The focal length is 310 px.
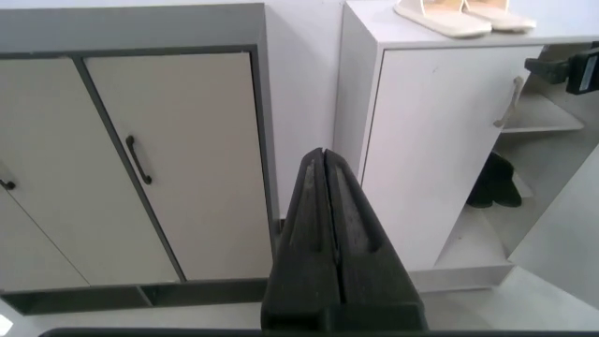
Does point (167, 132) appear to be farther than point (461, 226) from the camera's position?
No

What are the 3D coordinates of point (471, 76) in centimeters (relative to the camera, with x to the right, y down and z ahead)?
(26.2, -14.6, 46.2)

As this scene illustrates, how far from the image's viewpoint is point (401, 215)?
2.187ft

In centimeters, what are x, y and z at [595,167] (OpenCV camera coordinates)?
(58.4, -1.0, 59.6)

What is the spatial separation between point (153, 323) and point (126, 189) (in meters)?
0.48

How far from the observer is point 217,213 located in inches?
24.80

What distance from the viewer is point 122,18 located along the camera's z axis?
54.7cm

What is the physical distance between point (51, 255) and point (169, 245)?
0.882 ft

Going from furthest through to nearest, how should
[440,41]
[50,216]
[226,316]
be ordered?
[226,316], [50,216], [440,41]

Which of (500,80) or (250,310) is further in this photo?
(250,310)

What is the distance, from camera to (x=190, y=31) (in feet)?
1.57

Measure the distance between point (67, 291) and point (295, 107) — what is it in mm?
826

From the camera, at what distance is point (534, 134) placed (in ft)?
2.43

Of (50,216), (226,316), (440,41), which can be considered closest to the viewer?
(440,41)

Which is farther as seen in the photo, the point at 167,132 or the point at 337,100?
the point at 337,100

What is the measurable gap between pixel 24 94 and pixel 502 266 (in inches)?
42.95

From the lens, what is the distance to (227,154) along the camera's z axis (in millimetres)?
536

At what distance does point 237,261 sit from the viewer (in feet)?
2.43

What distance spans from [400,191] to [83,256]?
2.344 feet

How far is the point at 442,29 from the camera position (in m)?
0.45

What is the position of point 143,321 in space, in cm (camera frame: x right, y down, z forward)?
(-42.9, 41.4, 84.2)

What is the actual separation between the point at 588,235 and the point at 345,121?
1.914ft

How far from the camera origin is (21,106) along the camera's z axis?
462mm
